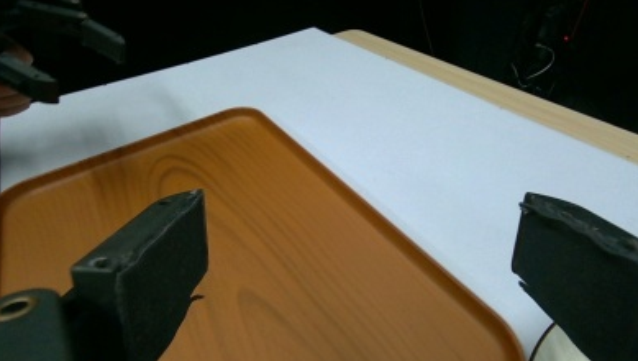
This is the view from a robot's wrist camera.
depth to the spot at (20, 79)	262 millimetres
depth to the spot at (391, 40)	1435 millimetres
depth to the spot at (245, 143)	388 millimetres
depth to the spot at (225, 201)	320 millimetres
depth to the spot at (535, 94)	1534 millimetres
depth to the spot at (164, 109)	468 millimetres
